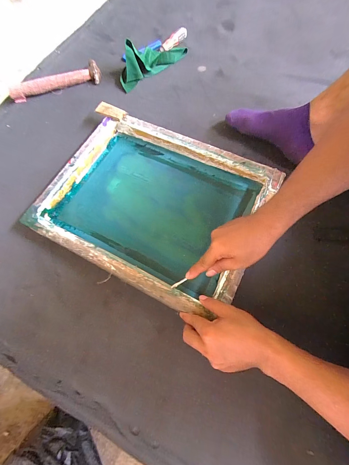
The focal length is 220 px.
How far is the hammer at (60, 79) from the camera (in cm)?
64.4
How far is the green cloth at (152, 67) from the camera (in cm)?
64.9
